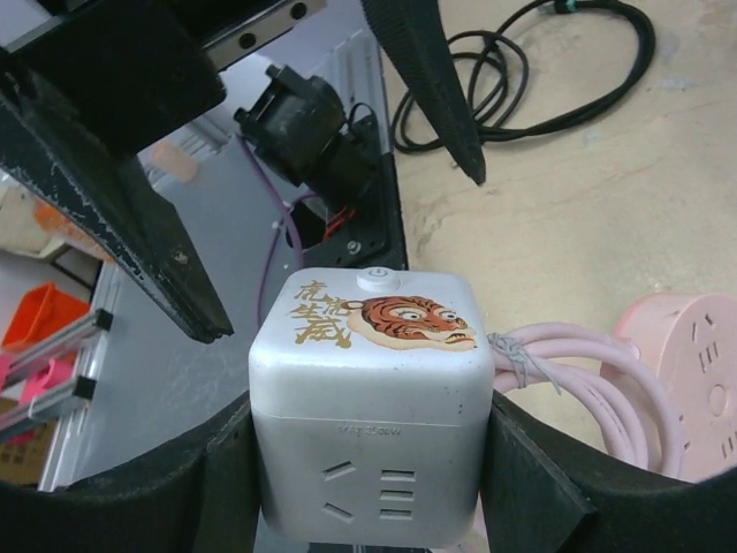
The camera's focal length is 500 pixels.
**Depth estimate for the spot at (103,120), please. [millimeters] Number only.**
161

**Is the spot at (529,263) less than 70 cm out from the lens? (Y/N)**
Y.

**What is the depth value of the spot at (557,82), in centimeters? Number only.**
44.6

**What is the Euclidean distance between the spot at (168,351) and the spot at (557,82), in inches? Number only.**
21.2

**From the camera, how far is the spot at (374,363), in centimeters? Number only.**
10.7

